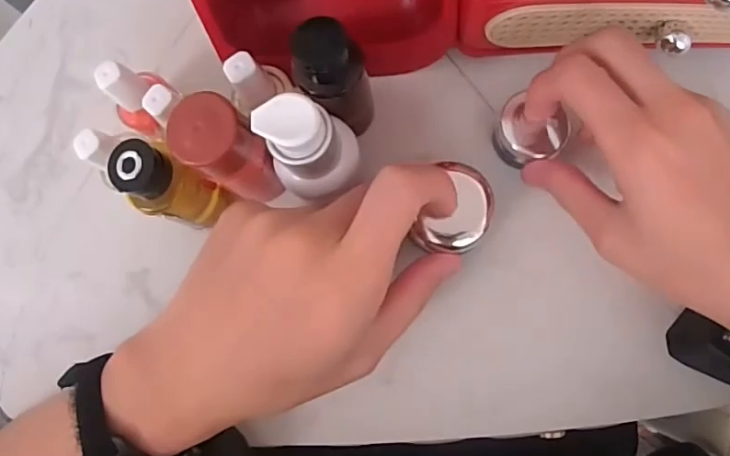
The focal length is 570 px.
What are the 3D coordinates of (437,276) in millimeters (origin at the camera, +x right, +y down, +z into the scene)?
(33, 22, 257)

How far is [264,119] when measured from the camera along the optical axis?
0.20 m

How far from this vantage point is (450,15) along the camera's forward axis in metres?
0.28

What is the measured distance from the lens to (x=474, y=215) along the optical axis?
26.0 cm

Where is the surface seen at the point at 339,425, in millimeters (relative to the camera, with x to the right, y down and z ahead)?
(-15, 106, 292)

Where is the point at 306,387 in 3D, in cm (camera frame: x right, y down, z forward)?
(-2.5, 6.6, 22.6)

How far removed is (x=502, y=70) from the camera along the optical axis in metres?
0.30

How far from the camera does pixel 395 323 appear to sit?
0.805ft

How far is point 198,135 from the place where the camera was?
0.700 feet

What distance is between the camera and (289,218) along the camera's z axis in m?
0.22

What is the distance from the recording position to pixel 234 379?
0.22 meters

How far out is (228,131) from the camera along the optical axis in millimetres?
213
